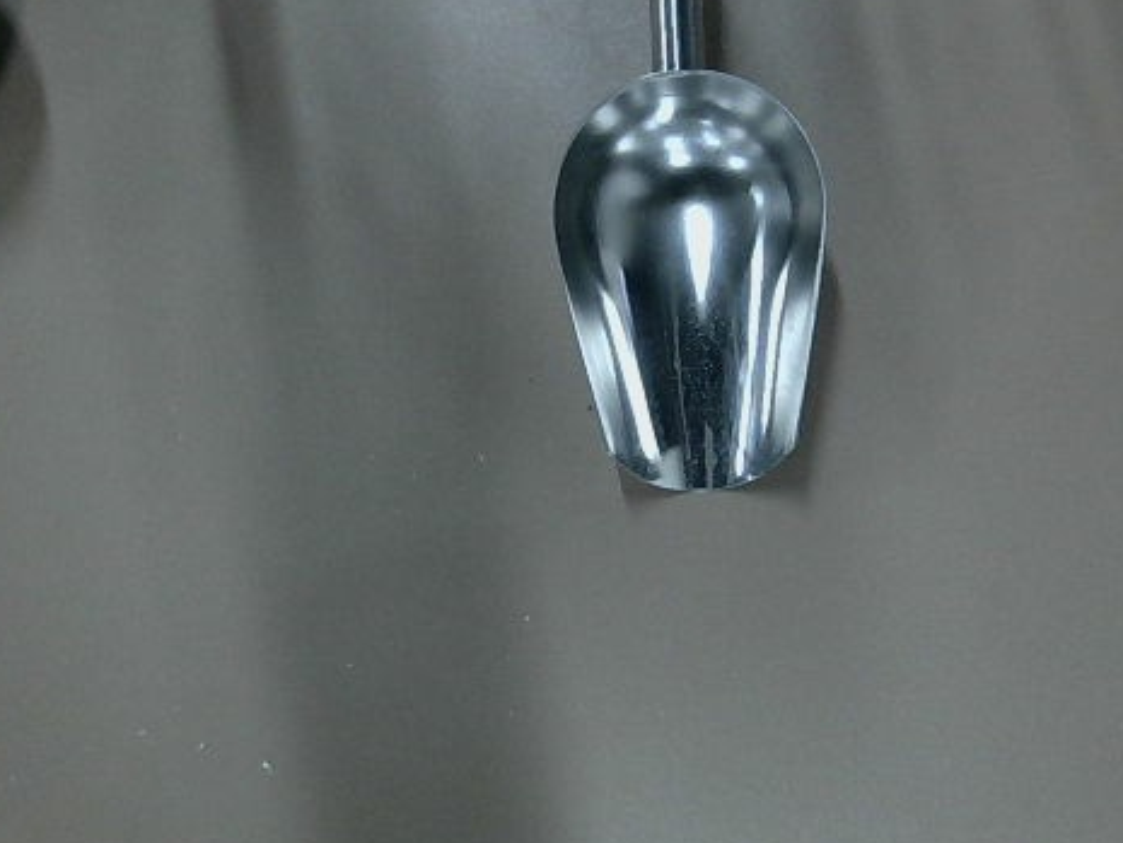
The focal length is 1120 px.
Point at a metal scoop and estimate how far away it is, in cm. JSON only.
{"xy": [691, 187], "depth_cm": 39.4}
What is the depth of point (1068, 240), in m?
0.420
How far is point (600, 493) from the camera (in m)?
0.425
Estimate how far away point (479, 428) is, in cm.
43.2
